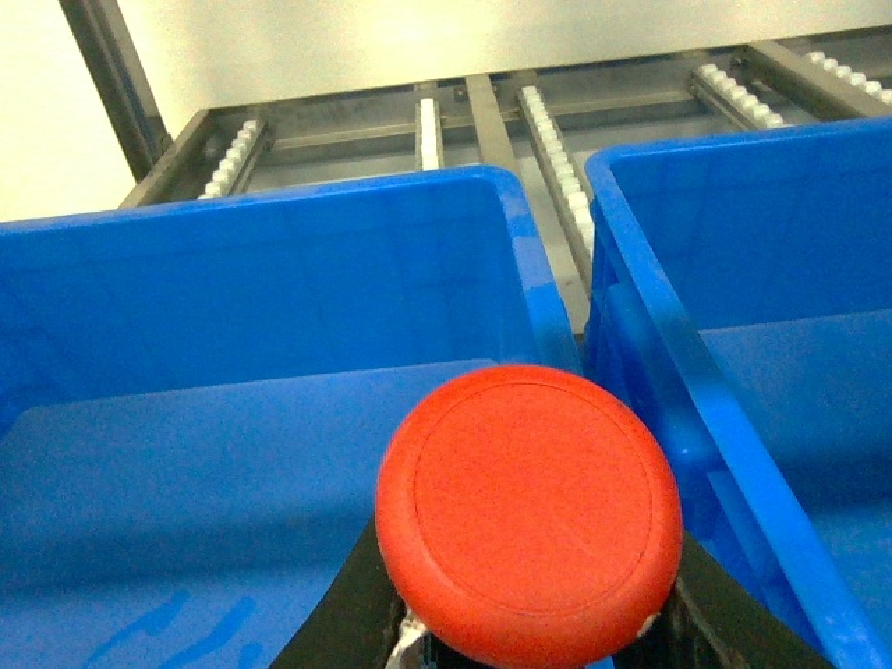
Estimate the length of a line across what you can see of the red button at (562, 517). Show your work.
Actual span ≈ 3.5 cm
Opposite edges: (375, 517), (680, 517)
Span in pixels = 680 − 375 = 305 px
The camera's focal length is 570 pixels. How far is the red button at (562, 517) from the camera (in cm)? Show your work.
Depth = focal length × actual span / span in pixels = 570 × 3.5 / 305 = 6.5 cm
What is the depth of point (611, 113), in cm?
89.5
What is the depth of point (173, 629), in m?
0.32
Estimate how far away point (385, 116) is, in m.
0.90
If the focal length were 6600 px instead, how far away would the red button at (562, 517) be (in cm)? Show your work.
Depth = focal length × actual span / span in pixels = 6600 × 3.5 / 305 = 75.7 cm
